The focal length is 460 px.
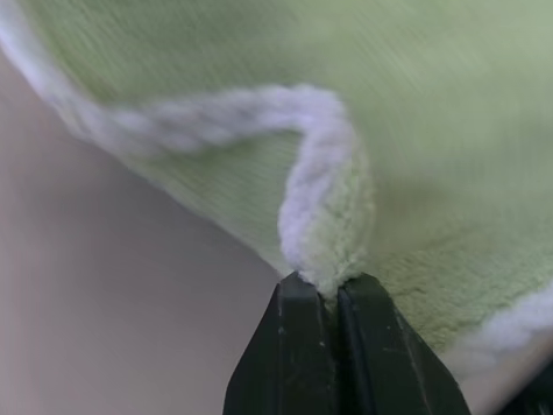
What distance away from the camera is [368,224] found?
0.296 ft

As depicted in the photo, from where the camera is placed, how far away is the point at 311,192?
0.090 m

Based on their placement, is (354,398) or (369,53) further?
(369,53)

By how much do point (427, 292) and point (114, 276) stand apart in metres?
0.081

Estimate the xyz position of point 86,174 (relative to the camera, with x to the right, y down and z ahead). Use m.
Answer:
(-0.048, -0.008, 0.115)

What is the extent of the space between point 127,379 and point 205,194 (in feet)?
0.188

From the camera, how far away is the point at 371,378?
6.2 cm

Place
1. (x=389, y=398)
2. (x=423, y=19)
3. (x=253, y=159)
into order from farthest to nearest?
(x=423, y=19) > (x=253, y=159) > (x=389, y=398)

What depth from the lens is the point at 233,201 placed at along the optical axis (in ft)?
0.376

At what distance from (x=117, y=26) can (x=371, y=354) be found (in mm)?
93

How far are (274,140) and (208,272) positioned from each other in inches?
1.60

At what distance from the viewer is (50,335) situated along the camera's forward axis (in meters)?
0.117

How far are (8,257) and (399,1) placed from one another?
0.131 meters

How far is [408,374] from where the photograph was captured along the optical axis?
0.062 metres

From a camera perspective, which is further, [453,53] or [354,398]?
[453,53]

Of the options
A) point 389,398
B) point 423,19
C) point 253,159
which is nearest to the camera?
point 389,398

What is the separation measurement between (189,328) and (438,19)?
12.2 cm

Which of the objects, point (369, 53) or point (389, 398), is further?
point (369, 53)

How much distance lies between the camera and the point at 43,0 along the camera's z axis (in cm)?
10.6

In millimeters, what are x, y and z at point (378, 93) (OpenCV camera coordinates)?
(30, -33, 135)

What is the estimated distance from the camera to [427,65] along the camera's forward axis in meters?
0.144

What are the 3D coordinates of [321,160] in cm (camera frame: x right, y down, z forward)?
(1.0, -1.0, 9.8)

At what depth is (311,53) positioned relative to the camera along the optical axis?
126mm
